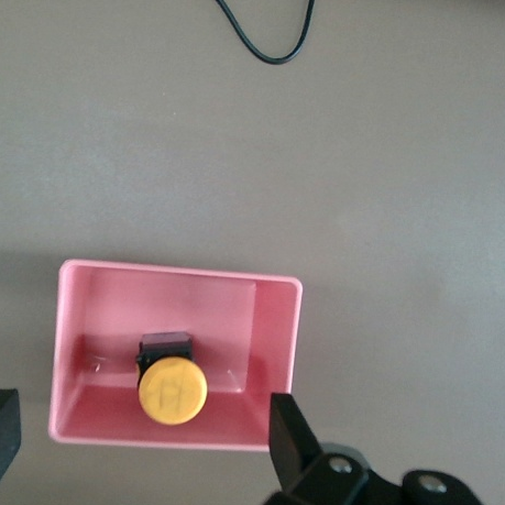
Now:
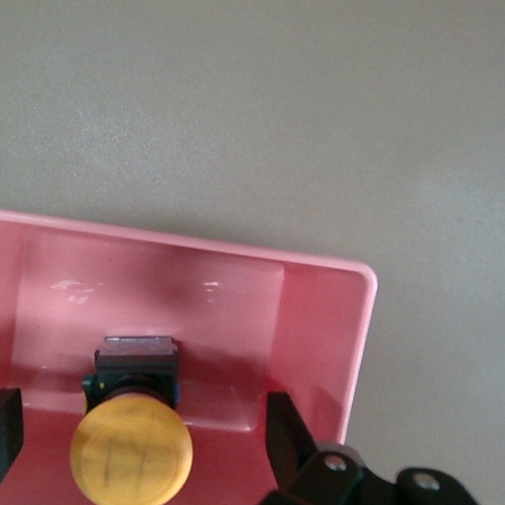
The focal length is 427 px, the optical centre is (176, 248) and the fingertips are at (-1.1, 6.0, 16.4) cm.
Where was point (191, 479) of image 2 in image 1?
[205, 411]
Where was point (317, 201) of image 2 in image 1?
[274, 238]
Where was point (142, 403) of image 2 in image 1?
[177, 361]
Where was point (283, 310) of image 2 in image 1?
[256, 311]
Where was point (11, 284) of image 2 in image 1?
[84, 304]
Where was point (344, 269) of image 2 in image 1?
[284, 282]
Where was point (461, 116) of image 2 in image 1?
[361, 178]
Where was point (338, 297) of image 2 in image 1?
[284, 300]
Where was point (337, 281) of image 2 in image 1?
[283, 289]
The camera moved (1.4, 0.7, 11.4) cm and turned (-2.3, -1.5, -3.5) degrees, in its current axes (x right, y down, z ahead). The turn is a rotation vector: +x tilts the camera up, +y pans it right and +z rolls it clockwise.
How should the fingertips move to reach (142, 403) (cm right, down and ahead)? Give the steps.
Match in image 1: (177, 361)
Lens distortion: small
Without the rotation = (177, 361) rotated by (2.3, 1.5, 3.5) degrees = (182, 343)
Shift in y = 343 - 403 = -60 px
Pixels from centre = 343 - 248 = 95 px
Depth = (focal length × move down - pixels from centre × move ahead) / shift = (427 × 0.7 - 95 × 11.4) / (-60) = (298.9 - 1083) / (-60) = -784.1 / (-60) = 13.1 cm
Right of the camera = (x - centre x) × depth / focal length = (142 - 176) × 13.1 / 427 = -1.0 cm
Down from the camera = (y - centre y) × depth / focal length = (403 - 248) × 13.1 / 427 = 4.8 cm
Offset = (right, down, depth) - fingertips = (-1.0, 4.8, 13.1) - (-1.1, 6.0, 16.4) = (0.1, -1.2, -3.3) cm
Between the fingers? maybe
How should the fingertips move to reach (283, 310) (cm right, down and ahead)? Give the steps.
Match in image 1: (256, 311)
Lens distortion: small
Without the rotation = (256, 311) rotated by (2.3, 1.5, 3.5) degrees = (264, 299)
Shift in x = 264 - 283 = -19 px
Pixels from centre = 264 - 176 = 88 px
Depth = (focal length × move right - pixels from centre × move ahead) / shift = (427 × 1.4 - 88 × 11.4) / (-19) = (597.8 - 1003.2) / (-19) = -405.4 / (-19) = 21.3 cm
Right of the camera = (x - centre x) × depth / focal length = (283 - 176) × 21.3 / 427 = 5.3 cm
Down from the camera = (y - centre y) × depth / focal length = (310 - 248) × 21.3 / 427 = 3.1 cm
Offset = (right, down, depth) - fingertips = (5.3, 3.1, 21.3) - (-1.1, 6.0, 16.4) = (6.4, -2.9, 4.9) cm
Between the fingers? no
